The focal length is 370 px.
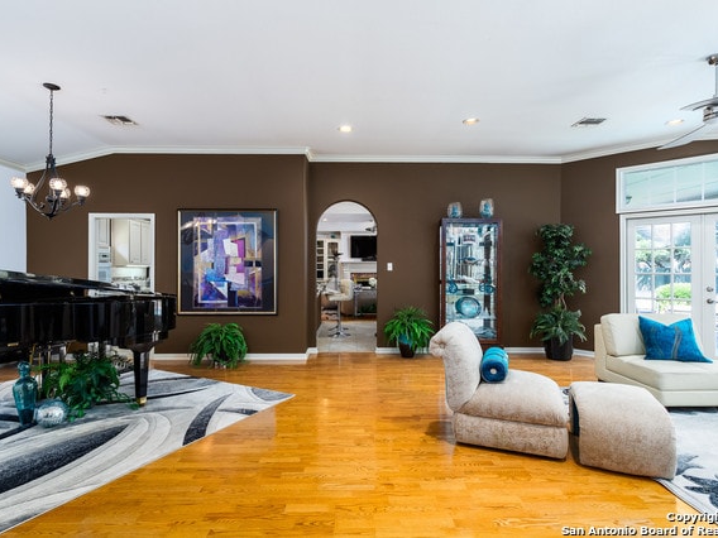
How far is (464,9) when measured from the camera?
226 centimetres

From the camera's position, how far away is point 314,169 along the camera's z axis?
5433mm

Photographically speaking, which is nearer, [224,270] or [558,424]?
[558,424]

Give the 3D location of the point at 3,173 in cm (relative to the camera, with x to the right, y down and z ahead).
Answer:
(-476, -128, 498)

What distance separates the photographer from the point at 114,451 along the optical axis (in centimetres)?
247

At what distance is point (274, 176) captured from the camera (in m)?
5.03

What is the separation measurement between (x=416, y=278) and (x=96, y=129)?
438 cm

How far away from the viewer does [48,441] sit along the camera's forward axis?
103 inches

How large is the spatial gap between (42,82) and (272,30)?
7.24 feet

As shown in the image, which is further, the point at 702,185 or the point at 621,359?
the point at 702,185

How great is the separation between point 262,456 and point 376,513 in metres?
0.91

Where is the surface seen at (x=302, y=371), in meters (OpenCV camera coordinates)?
(-0.67, 1.23, 4.46)

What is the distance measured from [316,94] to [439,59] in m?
1.15

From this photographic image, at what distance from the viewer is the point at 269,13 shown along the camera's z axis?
230cm

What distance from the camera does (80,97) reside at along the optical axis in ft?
11.3

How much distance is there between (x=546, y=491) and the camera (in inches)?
80.8

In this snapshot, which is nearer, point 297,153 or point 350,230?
point 297,153

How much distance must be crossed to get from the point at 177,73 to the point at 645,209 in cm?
550

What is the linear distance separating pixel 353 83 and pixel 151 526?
330cm

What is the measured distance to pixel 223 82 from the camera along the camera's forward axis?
3189 mm

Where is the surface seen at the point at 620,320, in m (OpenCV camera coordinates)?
(2.58, 0.51, 3.69)

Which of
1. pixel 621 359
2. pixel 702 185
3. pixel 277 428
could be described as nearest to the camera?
pixel 277 428

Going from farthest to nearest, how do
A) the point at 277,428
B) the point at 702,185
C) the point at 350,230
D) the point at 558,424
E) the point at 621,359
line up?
1. the point at 350,230
2. the point at 702,185
3. the point at 621,359
4. the point at 277,428
5. the point at 558,424
